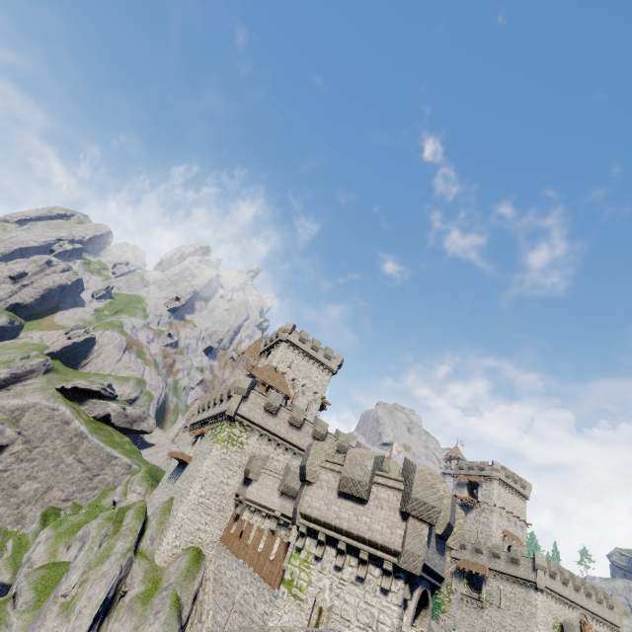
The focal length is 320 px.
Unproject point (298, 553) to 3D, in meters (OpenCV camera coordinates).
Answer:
(-0.76, 10.47, 13.94)

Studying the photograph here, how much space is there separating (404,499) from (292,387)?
35.4 metres

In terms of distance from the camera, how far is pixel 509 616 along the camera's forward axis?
44938mm

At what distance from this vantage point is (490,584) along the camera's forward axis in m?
48.9

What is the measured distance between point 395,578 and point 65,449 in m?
60.3

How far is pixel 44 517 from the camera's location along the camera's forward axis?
42.6 m

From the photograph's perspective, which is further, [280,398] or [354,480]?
[280,398]

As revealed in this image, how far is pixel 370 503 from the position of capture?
1354 centimetres

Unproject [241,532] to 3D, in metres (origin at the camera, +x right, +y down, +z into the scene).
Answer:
(-5.84, 16.99, 24.77)

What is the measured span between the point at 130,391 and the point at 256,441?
60451mm

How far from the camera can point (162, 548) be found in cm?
2408

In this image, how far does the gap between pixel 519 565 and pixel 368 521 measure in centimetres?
5241

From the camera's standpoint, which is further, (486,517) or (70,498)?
(486,517)

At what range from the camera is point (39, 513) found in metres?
42.4

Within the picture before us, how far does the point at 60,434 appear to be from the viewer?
52688 millimetres

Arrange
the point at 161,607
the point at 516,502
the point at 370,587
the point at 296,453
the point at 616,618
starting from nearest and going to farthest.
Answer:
the point at 370,587, the point at 161,607, the point at 296,453, the point at 616,618, the point at 516,502

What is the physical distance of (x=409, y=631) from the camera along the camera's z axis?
11.4m

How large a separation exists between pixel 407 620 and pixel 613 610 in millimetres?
67481

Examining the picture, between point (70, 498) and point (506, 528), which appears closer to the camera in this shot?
point (70, 498)

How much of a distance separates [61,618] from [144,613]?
14.7ft

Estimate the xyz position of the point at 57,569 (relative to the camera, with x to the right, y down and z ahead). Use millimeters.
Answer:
(-22409, 21980, 27422)

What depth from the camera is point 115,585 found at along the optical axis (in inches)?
805

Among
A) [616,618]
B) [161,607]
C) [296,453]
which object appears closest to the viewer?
[161,607]
